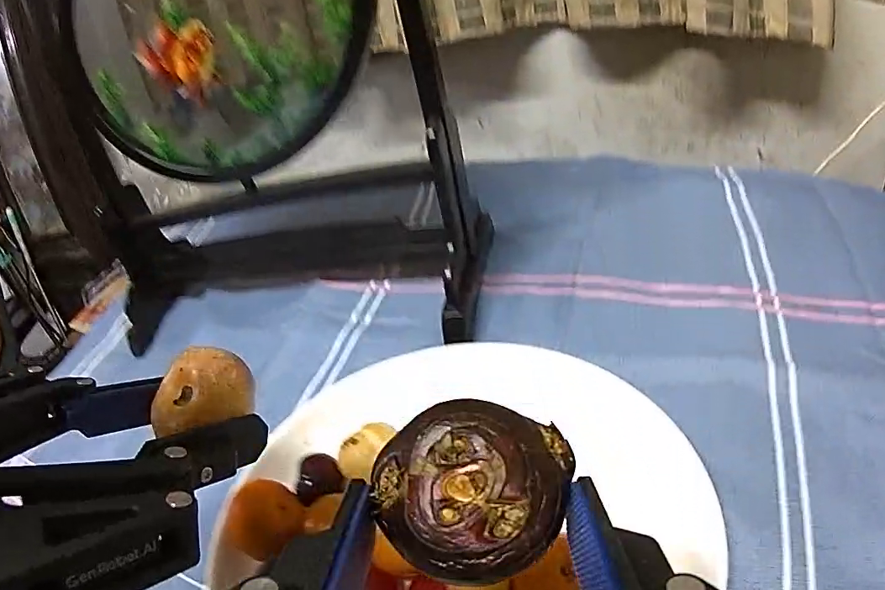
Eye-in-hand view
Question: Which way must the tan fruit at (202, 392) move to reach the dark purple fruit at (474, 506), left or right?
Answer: right

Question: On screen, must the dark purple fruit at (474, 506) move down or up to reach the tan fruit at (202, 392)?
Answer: up

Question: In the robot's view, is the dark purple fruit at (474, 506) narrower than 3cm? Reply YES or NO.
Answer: NO.

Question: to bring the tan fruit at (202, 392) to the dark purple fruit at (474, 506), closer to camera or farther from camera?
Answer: closer

